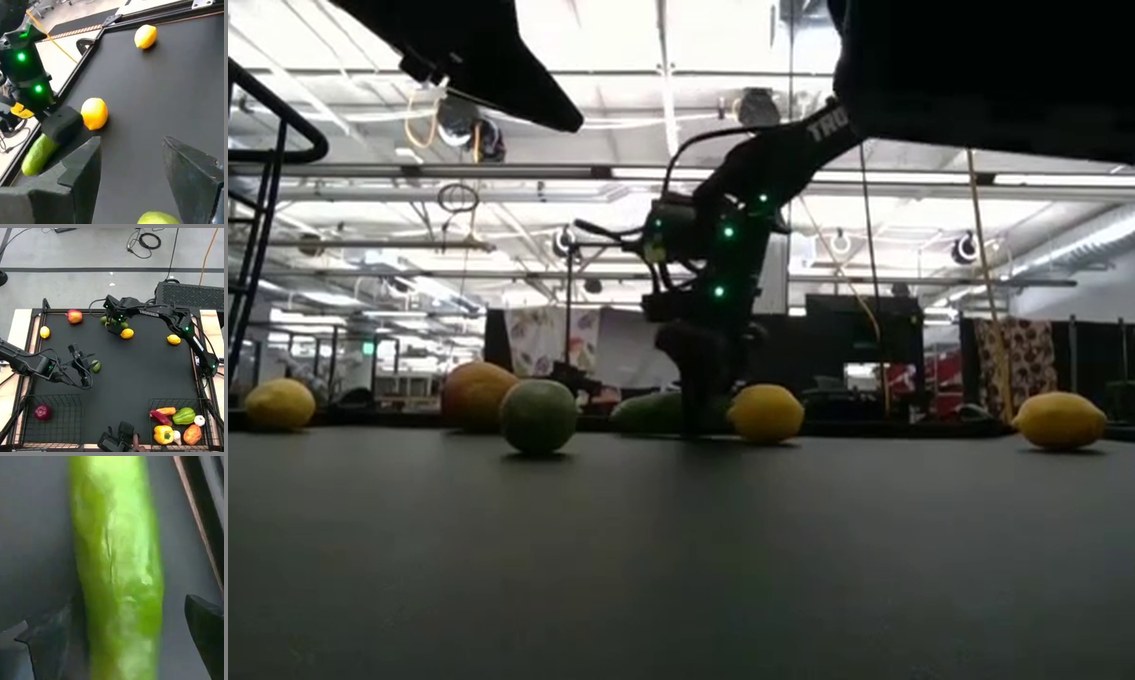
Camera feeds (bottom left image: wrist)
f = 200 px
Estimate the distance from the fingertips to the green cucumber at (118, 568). Approx. 2.7 cm
